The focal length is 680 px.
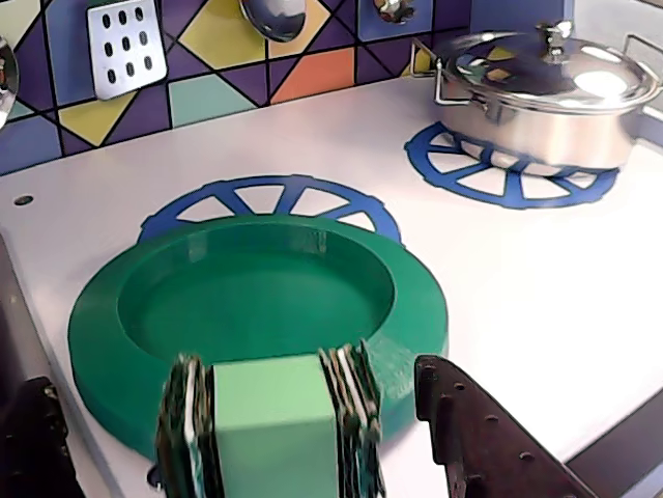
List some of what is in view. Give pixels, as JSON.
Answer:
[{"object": "blue burner ring", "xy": [269, 198]}, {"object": "steel pot", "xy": [539, 92]}, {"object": "white counter", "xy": [517, 312]}, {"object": "lid", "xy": [259, 312]}]

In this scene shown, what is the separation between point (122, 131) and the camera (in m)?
0.37

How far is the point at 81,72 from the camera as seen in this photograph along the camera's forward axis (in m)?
0.34

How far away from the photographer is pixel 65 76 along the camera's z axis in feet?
1.09

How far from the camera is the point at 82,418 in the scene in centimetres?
19.2
